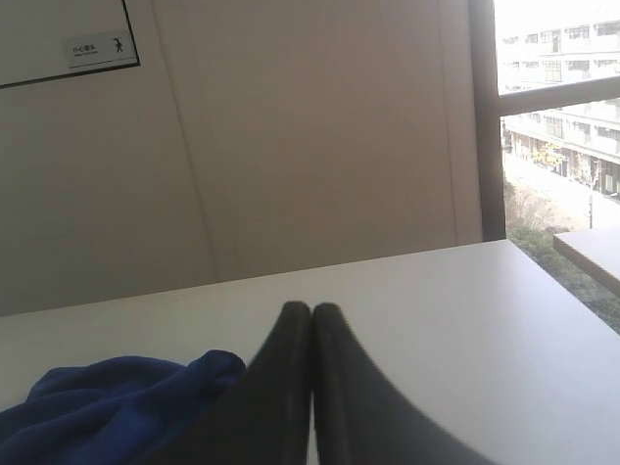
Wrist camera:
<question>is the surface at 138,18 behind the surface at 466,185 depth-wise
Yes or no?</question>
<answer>no</answer>
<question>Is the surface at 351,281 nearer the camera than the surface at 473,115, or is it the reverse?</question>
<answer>the surface at 351,281</answer>
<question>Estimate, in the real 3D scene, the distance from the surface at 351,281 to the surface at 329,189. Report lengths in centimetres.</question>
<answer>34.4cm</answer>
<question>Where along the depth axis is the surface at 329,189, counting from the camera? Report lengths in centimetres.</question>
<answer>102.5cm</answer>
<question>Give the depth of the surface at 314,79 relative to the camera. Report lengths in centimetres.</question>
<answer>94.1cm</answer>
